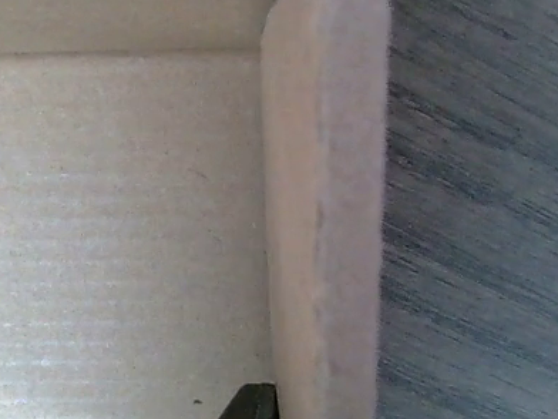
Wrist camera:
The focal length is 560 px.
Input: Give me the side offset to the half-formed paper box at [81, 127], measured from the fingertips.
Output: left 3.7 centimeters
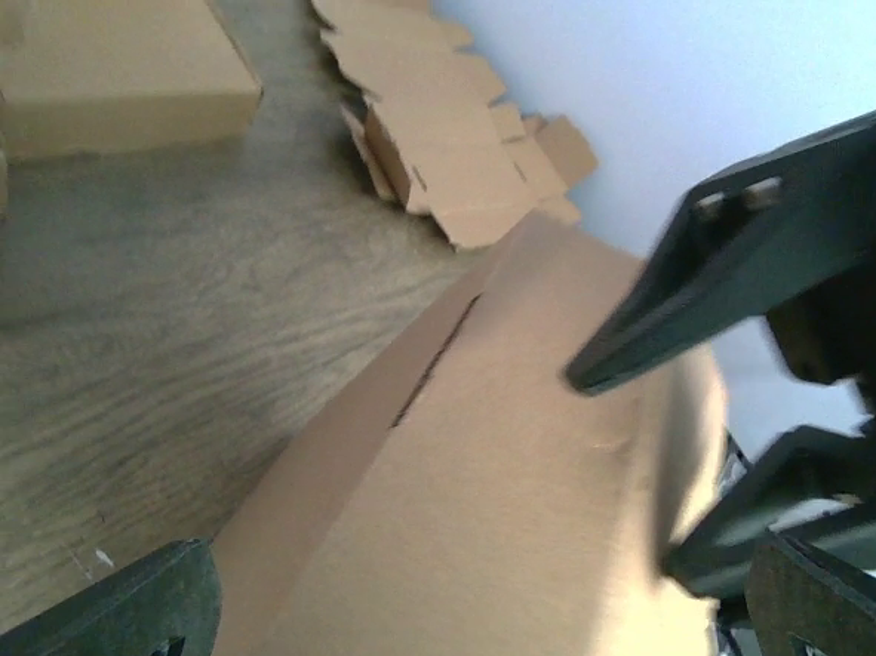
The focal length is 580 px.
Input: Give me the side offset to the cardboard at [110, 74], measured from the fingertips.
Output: left 24.2 centimeters
